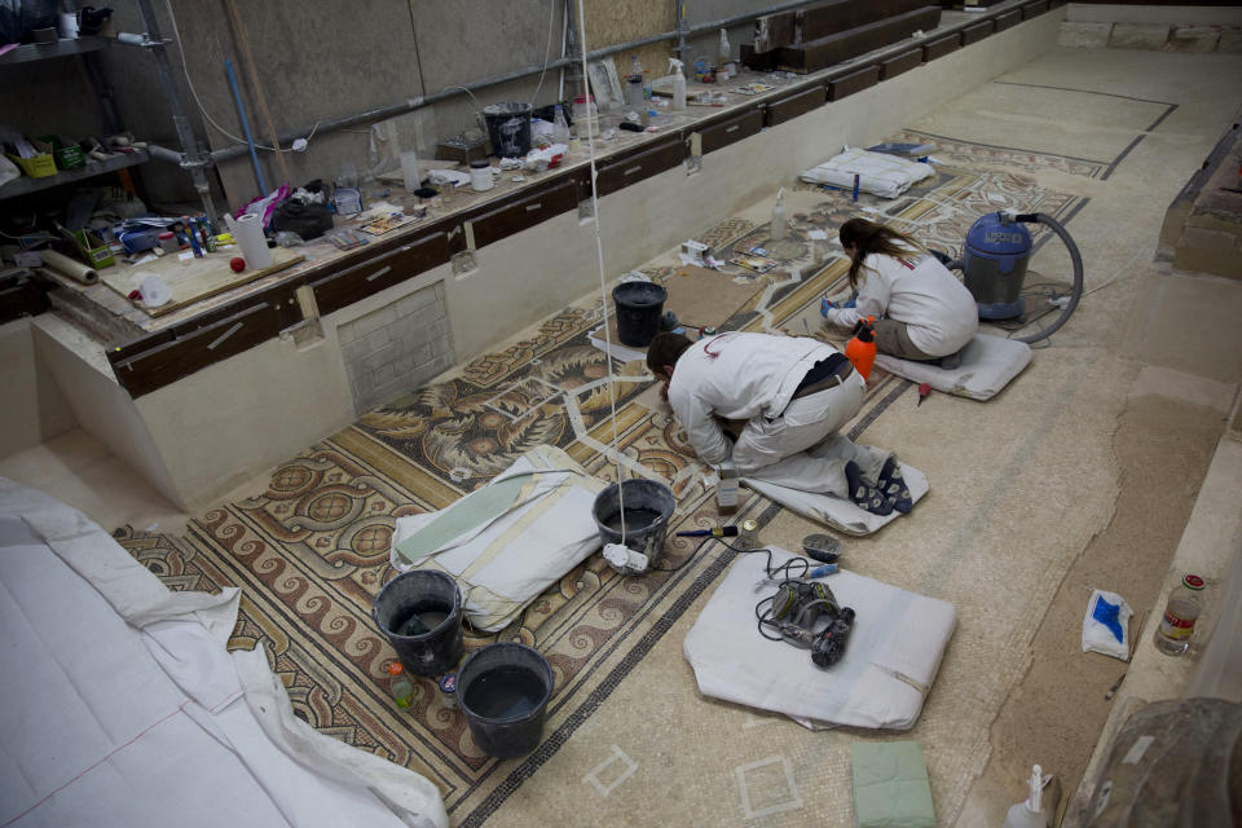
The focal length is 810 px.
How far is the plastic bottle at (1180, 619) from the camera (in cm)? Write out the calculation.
Edges: (1195, 574), (1167, 654)
Real span across the view ≈ 28.2 cm
Span in the image = √((1195 − 1167)² + (654 − 574)²) = 85 px
Depth = focal length × real span / span in the image = 810 × 28.2 / 85 = 268.7 cm
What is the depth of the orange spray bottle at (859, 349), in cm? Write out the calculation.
Edges: (870, 317), (857, 371)
Real span across the view ≈ 28.7 cm
Span in the image = √((870 − 857)² + (371 − 317)²) = 56 px
Depth = focal length × real span / span in the image = 810 × 28.7 / 56 = 415.1 cm
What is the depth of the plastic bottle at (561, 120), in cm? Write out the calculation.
Edges: (560, 102), (562, 143)
Real span across the view ≈ 27.6 cm
Span in the image = √((562 − 560)² + (143 − 102)²) = 41 px
Depth = focal length × real span / span in the image = 810 × 27.6 / 41 = 545.3 cm
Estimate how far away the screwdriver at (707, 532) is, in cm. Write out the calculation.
Edges: (675, 535), (738, 531)
Real span across the view ≈ 26.6 cm
Span in the image = √((738 − 675)² + (535 − 531)²) = 63 px
Depth = focal length × real span / span in the image = 810 × 26.6 / 63 = 342.0 cm
